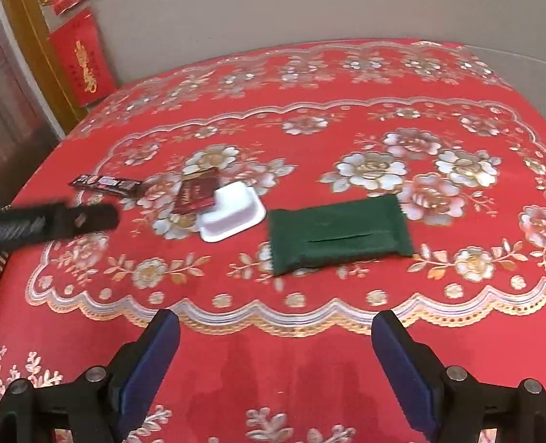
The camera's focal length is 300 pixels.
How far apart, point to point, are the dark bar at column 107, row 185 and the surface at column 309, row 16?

Around 516 millimetres

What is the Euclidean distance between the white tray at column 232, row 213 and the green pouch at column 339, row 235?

Around 78 millimetres

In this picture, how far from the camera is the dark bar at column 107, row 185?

Around 299 millimetres

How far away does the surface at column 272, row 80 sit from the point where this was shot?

Around 421 millimetres

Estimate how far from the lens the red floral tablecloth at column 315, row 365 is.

Around 149 millimetres

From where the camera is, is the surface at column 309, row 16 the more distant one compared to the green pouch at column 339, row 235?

Yes

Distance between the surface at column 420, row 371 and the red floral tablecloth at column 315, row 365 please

Around 88 millimetres

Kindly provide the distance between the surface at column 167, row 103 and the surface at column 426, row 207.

Around 426 millimetres

